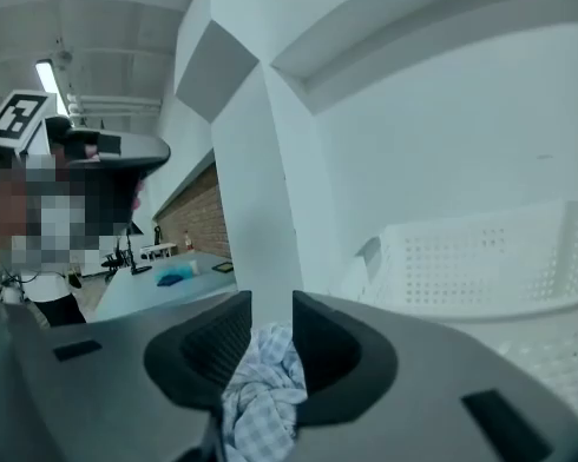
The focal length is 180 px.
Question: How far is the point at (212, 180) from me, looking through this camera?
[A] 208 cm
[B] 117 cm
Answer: [B] 117 cm

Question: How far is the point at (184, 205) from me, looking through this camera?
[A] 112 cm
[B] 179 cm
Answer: [B] 179 cm

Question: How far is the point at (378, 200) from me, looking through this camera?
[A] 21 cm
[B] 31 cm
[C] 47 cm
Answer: [C] 47 cm

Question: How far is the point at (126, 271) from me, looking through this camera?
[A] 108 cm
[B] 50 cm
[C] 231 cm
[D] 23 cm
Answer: [A] 108 cm

